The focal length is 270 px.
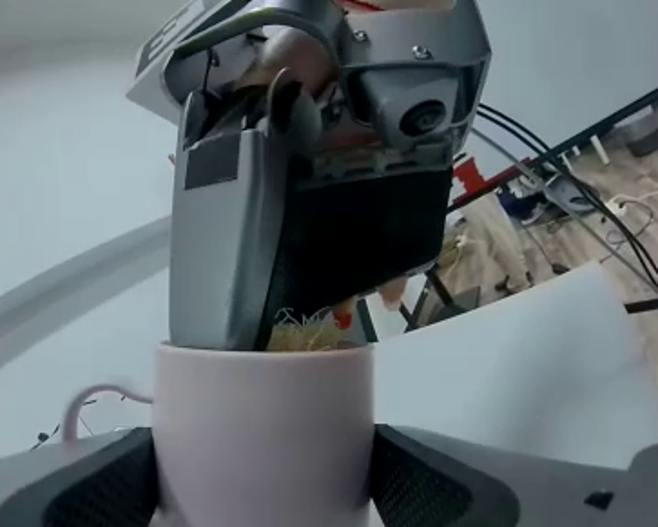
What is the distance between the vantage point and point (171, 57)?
0.251 ft

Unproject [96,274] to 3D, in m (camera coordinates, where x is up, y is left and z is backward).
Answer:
(-0.020, 0.861, -0.795)

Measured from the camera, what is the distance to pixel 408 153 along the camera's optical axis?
11.5 centimetres

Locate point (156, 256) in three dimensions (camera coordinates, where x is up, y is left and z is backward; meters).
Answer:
(0.046, 0.713, -0.999)

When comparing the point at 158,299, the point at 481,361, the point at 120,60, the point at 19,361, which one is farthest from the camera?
the point at 120,60

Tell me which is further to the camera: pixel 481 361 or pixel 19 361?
pixel 19 361

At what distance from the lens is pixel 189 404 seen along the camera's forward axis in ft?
0.177

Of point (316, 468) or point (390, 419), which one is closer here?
point (316, 468)

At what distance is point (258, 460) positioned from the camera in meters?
0.052

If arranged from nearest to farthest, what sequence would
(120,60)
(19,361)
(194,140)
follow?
(194,140) → (19,361) → (120,60)

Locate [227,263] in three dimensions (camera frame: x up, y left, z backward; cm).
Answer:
(0.0, 2.6, -6.7)

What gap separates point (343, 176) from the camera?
0.114m

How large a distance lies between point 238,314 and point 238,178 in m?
0.036

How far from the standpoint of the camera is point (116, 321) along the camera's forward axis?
775 mm

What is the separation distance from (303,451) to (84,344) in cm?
103.6

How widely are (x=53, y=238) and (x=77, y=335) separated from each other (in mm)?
354

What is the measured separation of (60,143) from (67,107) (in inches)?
11.16

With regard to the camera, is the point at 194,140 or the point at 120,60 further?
the point at 120,60

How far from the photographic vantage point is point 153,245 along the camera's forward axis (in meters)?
1.007

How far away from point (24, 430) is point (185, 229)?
104.8 cm

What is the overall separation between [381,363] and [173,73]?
47.7 centimetres

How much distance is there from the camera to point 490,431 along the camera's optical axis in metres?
0.218

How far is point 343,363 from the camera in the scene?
0.066 m
